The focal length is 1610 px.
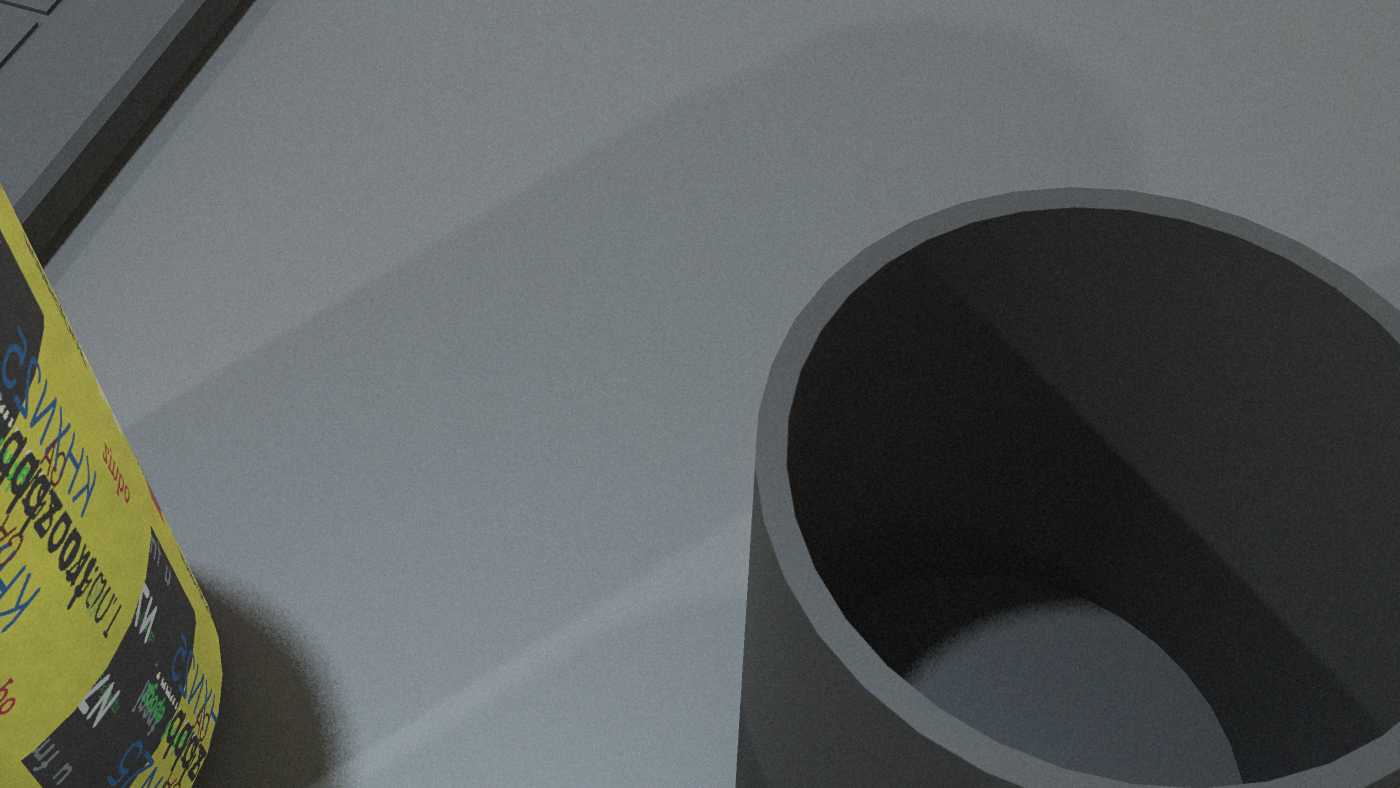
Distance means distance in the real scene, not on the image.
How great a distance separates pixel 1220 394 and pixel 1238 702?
0.168ft

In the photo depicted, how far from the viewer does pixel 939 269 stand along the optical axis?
17.8cm

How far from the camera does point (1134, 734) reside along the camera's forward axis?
0.225 meters

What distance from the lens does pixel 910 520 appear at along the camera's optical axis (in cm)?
22.3

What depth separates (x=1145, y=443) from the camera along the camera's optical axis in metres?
0.205

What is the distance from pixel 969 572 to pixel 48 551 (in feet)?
0.425

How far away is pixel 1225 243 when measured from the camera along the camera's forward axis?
0.174m

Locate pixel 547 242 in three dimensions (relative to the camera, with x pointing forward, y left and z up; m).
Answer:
(0.283, 0.027, 0.027)

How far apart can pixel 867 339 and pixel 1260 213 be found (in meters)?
0.139

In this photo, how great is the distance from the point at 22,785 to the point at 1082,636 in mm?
142

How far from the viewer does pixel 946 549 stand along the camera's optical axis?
23.3 centimetres

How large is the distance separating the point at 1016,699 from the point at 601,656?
0.196 feet

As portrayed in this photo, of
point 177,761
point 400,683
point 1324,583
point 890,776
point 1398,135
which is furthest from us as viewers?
point 1398,135

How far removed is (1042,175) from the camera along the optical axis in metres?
0.294

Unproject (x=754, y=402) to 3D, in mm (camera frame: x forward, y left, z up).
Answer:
(263, -9, -1)

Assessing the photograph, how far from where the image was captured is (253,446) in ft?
0.844

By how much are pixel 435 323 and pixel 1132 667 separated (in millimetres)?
125

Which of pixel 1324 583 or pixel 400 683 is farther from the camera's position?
pixel 400 683

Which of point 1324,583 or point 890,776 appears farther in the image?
point 1324,583

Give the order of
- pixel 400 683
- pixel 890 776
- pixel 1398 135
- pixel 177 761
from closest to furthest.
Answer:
pixel 890 776 → pixel 177 761 → pixel 400 683 → pixel 1398 135

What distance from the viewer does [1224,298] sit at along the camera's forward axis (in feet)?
0.591

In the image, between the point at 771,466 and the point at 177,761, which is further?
the point at 177,761

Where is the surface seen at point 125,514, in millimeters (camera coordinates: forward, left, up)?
(187, 67, -14)
